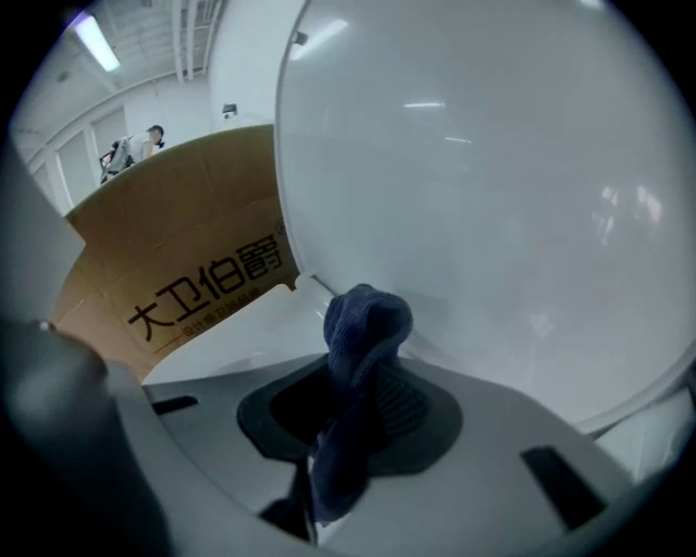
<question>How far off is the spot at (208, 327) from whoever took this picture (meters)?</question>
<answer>0.284</answer>
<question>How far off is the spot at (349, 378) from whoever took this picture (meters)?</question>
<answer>0.085</answer>
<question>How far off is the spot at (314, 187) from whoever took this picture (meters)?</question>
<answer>0.143</answer>
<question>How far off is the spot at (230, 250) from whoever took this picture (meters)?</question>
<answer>0.266</answer>
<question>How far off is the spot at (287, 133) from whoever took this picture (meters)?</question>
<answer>0.122</answer>
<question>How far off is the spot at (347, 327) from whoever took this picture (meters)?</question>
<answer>0.088</answer>
